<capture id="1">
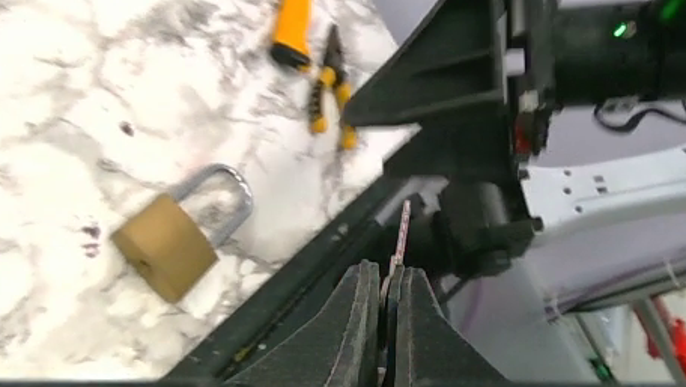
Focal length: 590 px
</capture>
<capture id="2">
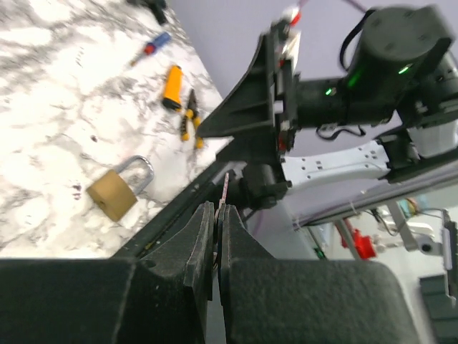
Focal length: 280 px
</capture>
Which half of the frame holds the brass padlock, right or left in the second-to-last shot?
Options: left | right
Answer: left
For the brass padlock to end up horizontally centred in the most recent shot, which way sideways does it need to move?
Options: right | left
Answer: right
